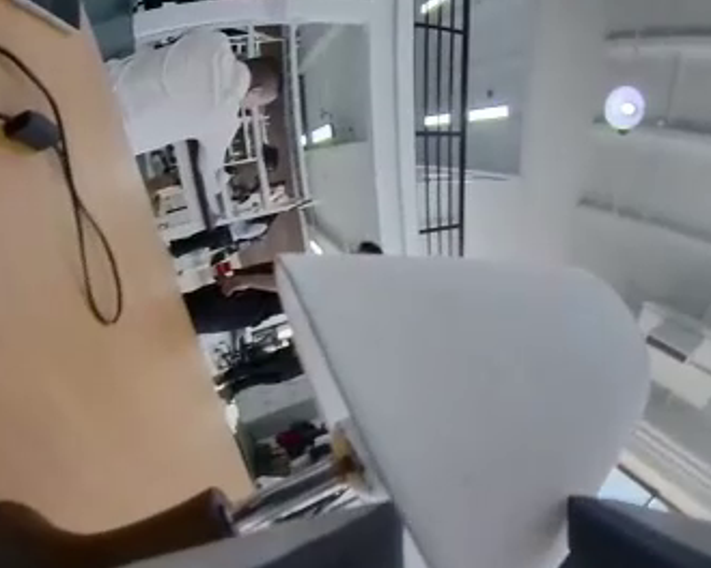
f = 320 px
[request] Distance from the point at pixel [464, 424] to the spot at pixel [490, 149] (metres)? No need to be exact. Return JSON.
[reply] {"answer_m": 5.1}
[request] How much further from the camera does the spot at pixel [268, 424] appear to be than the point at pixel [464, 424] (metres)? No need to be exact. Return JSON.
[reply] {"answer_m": 4.2}
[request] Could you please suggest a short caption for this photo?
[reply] Sideways view of a busy indoor workspace
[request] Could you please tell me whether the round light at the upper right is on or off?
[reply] The round light appears to be on.
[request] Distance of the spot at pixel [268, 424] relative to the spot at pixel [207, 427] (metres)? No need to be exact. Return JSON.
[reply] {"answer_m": 4.1}
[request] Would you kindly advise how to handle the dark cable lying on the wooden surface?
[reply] Lift it gently and keep its loop from snagging on anything nearby.
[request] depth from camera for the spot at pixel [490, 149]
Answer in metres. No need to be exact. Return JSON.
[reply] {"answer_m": 4.4}
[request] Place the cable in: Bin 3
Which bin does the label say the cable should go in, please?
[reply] Bin 3
